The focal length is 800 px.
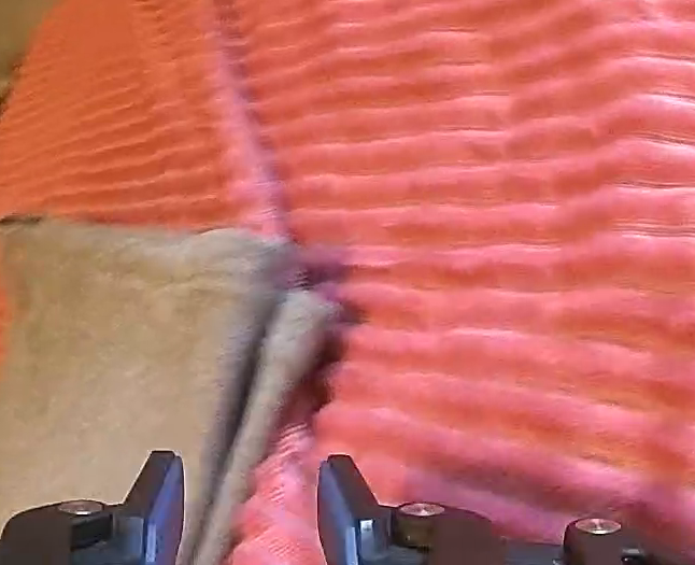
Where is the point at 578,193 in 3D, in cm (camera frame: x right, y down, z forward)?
(5.8, -2.2, 19.3)

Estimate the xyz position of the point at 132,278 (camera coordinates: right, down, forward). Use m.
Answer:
(-0.081, -0.002, 0.296)

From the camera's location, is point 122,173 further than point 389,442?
Yes

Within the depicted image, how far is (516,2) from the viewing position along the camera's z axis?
229mm

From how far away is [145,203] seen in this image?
378 mm

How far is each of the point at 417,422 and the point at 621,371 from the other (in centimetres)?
5.6

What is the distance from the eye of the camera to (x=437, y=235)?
8.74 inches

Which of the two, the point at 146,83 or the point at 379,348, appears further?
the point at 146,83

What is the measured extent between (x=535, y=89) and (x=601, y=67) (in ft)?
0.069

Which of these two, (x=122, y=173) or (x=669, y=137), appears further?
(x=122, y=173)

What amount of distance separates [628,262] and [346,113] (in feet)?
0.407

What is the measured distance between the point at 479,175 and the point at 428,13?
0.070 m

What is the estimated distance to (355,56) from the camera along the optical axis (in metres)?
0.274

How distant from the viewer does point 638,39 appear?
0.639 ft

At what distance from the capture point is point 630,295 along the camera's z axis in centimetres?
17.4

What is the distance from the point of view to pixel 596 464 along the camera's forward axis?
6.53 inches

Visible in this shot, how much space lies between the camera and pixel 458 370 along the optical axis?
201 mm

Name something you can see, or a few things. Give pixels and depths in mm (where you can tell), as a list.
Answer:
- bedspread (664, 199): 176 mm
- pants (125, 371)
